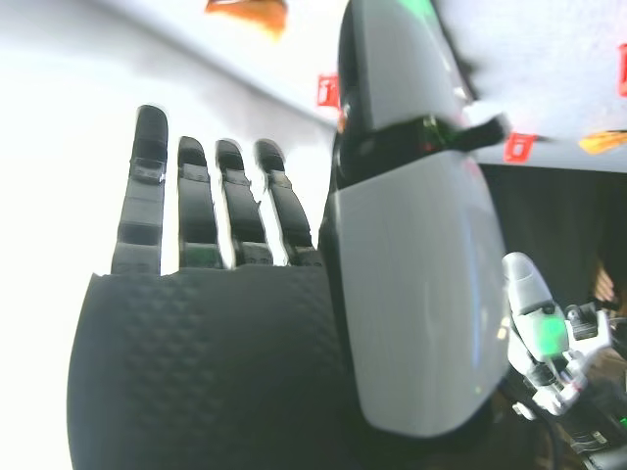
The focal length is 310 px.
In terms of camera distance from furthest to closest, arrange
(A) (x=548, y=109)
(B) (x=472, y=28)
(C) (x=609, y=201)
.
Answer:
(C) (x=609, y=201), (A) (x=548, y=109), (B) (x=472, y=28)

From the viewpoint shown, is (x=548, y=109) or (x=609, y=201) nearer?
(x=548, y=109)

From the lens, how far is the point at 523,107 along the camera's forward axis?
1.187ft

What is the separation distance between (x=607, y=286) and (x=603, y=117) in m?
0.664

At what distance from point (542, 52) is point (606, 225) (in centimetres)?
77.5

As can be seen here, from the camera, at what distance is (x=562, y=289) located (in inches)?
31.38

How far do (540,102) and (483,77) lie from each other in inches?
3.56

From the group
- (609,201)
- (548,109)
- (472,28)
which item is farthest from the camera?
(609,201)

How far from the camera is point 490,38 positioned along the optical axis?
0.242 meters

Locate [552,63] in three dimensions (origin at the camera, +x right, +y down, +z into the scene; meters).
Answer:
(0.207, -0.159, 0.260)

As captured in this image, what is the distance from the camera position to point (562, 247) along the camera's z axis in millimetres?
787

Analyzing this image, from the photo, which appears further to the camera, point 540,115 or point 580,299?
point 580,299

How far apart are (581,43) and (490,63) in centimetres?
6.8

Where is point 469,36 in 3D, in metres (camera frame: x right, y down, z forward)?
(0.124, -0.168, 0.244)

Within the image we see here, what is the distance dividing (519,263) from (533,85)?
185 mm

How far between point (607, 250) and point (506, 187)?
1.020ft

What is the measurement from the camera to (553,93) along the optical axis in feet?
1.035

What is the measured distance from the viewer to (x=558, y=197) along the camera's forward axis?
0.775 m

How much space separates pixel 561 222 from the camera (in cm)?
78.1

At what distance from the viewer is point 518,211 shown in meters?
0.796

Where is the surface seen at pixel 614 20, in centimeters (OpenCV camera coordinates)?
(20.3, -15.2, 19.7)

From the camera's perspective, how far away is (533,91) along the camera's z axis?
0.317 m

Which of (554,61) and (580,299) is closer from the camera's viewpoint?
(554,61)
